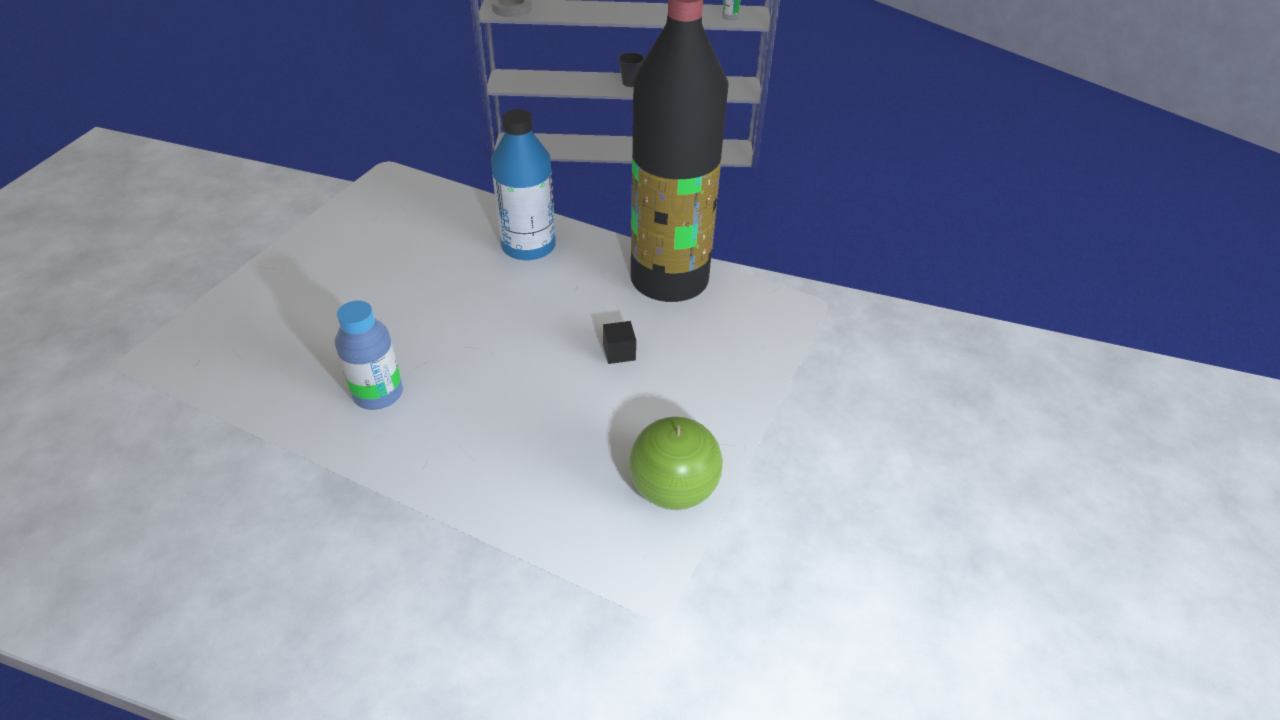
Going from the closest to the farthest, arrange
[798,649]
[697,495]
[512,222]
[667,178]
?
[798,649]
[697,495]
[667,178]
[512,222]

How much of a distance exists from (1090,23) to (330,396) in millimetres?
3241

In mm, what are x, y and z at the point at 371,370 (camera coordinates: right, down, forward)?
(-242, 9, 770)

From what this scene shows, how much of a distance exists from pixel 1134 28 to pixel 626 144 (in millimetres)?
1852

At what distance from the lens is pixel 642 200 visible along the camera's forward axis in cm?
84.7

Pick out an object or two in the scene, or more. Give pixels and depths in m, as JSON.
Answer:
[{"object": "bottle", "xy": [676, 158], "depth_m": 0.796}]

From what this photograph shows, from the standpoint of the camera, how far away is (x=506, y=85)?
102.62 inches

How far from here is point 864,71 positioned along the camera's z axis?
3.215 meters

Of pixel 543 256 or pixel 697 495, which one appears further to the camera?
pixel 543 256

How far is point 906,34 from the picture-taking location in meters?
3.450

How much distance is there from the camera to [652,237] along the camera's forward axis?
0.868 m

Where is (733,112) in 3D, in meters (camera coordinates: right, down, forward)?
(0.327, -0.865, 2.978)

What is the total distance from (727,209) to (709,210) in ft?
5.733

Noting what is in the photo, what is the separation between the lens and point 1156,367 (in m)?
0.866

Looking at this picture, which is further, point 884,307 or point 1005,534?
point 884,307

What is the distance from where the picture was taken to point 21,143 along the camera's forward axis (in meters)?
2.747

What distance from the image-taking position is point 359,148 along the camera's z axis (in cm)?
276.6

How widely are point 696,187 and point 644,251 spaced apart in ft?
0.320
